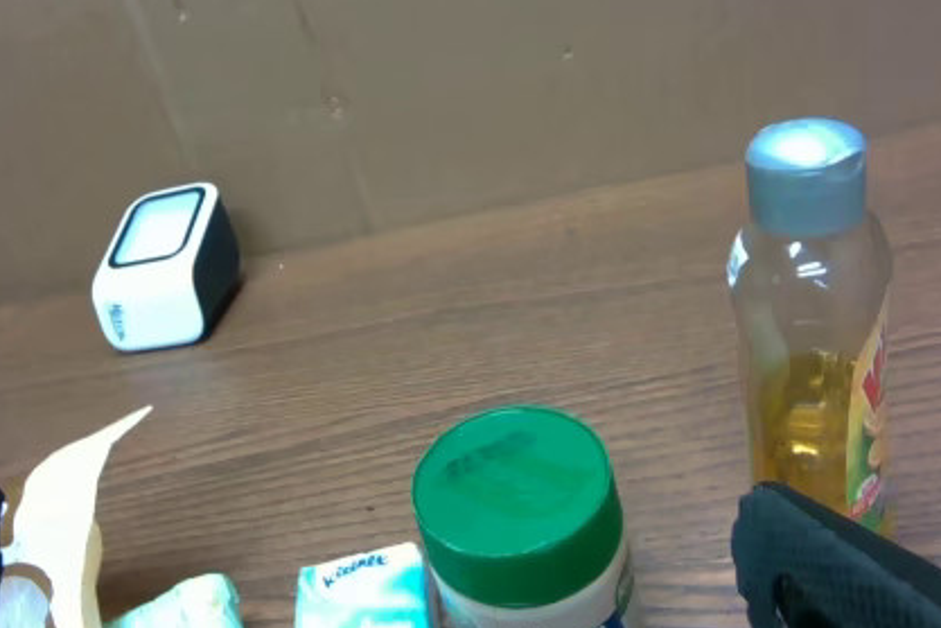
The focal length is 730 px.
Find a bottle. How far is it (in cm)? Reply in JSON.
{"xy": [811, 260], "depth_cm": 21.0}
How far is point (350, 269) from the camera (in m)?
0.603
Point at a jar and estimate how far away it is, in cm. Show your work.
Pixel: (515, 491)
Edges: (430, 558), (621, 522)
Size in the image = sqrt((621 - 430)**2 + (558 - 522)**2) = 194 px
Real size ~ 6.0 cm
Distance from the camera = focal length * real size / size in the image = 730 * 6.0 / 194 = 22.6 cm
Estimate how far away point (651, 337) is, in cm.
41.2
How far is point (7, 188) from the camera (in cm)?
70.7
